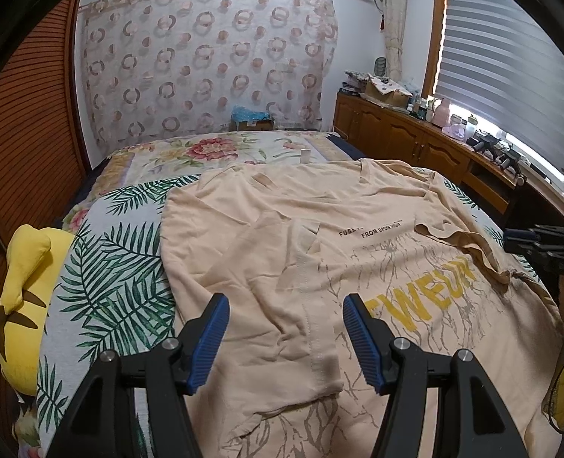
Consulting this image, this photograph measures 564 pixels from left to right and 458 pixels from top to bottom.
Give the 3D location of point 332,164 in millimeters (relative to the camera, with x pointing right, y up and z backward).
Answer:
(85, 110, -371)

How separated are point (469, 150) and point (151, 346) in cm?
151.6

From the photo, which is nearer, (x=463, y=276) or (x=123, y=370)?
(x=123, y=370)

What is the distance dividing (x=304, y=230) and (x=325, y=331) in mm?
110

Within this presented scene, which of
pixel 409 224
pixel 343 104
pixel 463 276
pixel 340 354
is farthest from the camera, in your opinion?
pixel 343 104

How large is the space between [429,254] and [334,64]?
2.23m

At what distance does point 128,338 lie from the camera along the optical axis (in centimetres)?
13.5

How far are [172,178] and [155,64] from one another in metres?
1.79

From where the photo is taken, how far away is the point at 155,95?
4.764 ft

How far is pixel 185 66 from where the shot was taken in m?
1.40

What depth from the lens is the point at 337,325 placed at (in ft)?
0.52

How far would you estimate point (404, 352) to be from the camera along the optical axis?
0.06 m

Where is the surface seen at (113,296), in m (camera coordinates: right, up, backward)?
(-0.151, -0.059, -0.160)

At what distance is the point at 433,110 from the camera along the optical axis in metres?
1.29

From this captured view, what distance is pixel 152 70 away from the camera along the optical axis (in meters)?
1.30

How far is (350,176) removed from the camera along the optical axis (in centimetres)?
34.3

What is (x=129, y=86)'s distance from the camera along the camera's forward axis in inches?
51.26

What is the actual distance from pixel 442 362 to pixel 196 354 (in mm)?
91

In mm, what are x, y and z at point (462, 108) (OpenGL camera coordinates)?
(1365, 946, -1170)

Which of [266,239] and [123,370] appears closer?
[123,370]

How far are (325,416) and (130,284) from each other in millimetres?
189

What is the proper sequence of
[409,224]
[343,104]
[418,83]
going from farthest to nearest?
[343,104], [418,83], [409,224]

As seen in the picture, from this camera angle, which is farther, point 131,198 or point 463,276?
point 131,198
